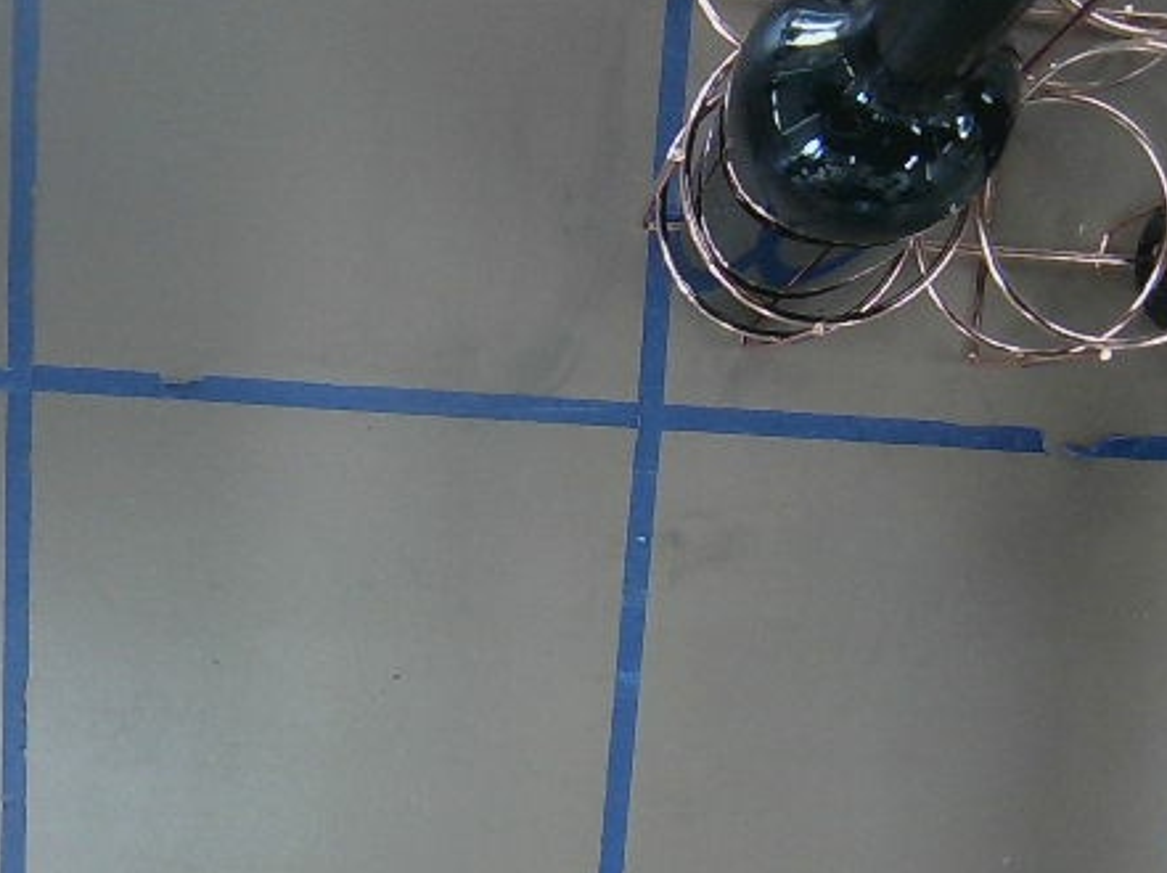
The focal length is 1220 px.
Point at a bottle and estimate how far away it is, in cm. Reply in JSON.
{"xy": [877, 78], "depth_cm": 27.5}
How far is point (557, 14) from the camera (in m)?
0.452
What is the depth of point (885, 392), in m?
0.471
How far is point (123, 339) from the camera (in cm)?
47.0
